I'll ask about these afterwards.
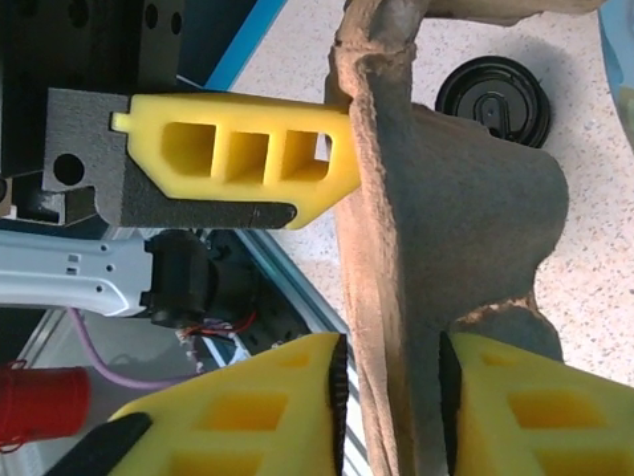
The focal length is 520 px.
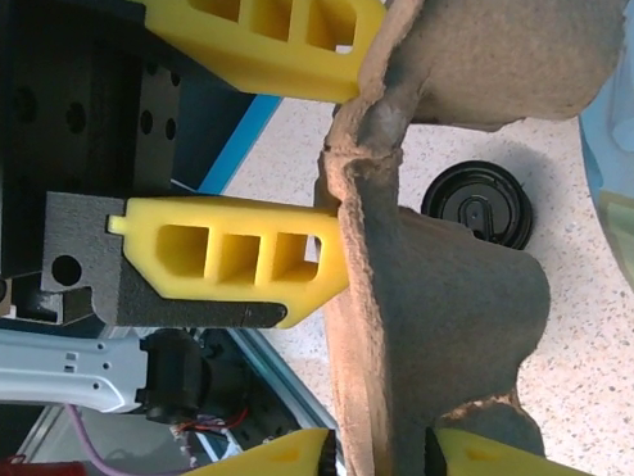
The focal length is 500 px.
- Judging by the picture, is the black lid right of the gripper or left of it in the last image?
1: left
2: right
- 2
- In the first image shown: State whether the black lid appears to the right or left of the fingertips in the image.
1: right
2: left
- 1
